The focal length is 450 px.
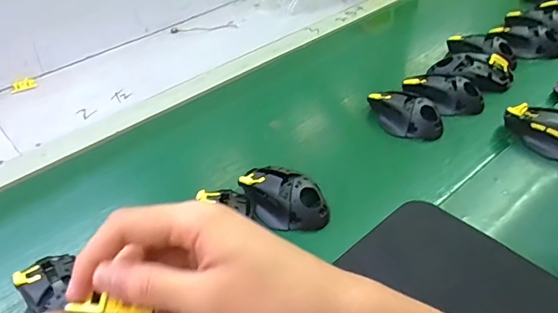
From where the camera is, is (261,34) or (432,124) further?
(261,34)

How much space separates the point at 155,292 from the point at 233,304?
4.0cm

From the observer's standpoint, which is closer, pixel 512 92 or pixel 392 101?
pixel 392 101

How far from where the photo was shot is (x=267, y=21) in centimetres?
96.2

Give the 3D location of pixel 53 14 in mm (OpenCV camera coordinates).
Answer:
(-407, -256, 784)

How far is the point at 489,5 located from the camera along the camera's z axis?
107.6 centimetres

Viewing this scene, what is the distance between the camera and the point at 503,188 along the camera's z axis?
20.87 inches

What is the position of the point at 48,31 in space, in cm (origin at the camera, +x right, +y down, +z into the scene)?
(-41.9, -22.7, 79.1)

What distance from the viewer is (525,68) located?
2.458ft

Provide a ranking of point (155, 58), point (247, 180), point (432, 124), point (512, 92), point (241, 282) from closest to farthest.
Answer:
point (241, 282) < point (247, 180) < point (432, 124) < point (512, 92) < point (155, 58)

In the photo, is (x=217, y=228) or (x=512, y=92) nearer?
(x=217, y=228)

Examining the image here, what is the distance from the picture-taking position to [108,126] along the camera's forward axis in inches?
26.21

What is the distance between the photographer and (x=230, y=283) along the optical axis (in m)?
0.219

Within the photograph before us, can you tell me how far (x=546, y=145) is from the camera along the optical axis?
574 mm

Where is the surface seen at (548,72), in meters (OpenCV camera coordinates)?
(0.431, -0.135, 0.772)

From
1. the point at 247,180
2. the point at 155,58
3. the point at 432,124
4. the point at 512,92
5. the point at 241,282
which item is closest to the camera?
the point at 241,282

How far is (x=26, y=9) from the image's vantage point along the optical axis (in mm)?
753

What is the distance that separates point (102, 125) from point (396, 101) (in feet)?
1.412

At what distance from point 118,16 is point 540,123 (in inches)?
28.89

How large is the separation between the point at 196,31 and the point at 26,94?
1.167 feet

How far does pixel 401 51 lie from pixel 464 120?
0.561 metres

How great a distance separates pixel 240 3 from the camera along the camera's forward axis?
1.070 meters

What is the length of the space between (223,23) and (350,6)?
0.274 metres
